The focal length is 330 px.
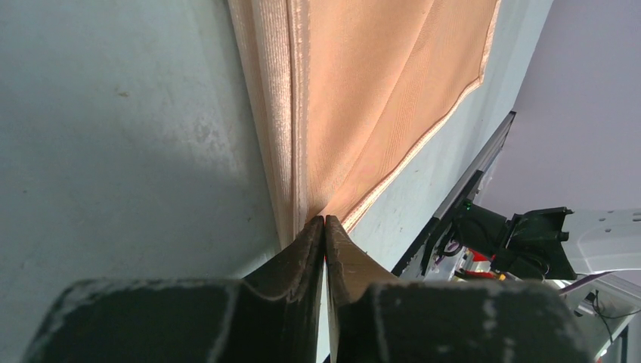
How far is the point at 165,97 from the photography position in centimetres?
7.4

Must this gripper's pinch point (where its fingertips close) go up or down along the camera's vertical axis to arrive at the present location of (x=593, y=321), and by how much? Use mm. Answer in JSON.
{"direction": "down", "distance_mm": 327}

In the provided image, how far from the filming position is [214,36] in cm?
7.8

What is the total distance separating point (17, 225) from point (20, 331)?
0.025 m

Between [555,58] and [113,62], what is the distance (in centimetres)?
70.1

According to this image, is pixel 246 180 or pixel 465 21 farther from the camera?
pixel 465 21

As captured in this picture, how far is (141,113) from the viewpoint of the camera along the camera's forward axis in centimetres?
7.1

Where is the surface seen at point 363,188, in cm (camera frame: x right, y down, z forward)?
(2.3, 0.3, 18.0)

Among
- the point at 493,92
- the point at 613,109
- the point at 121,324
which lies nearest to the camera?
the point at 121,324

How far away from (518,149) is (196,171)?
0.748m

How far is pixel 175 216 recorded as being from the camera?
8.9 centimetres

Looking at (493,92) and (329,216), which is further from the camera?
(493,92)

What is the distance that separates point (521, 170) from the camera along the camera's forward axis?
0.701 m

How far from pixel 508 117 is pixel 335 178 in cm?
60.2

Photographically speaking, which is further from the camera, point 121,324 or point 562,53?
point 562,53

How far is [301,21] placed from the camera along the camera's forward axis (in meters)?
0.084

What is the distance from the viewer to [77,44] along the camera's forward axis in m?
0.058

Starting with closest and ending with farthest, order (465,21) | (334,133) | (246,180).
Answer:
(246,180) < (334,133) < (465,21)

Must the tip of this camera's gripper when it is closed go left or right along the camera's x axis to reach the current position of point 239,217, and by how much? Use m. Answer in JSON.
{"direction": "left", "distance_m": 0.027}

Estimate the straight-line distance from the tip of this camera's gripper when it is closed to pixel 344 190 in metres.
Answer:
0.022

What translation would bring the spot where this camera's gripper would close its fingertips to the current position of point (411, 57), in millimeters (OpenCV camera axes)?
(47, -82, 17)

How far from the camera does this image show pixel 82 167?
0.066 meters

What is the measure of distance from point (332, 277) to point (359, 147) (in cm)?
8.2

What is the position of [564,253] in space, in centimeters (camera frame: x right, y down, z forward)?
(28.0, 8.2, 37.2)

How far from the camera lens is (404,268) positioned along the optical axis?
1.183ft

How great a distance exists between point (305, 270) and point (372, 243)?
158 millimetres

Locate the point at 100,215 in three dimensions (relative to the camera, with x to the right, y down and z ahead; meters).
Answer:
(-0.050, 0.007, 0.072)
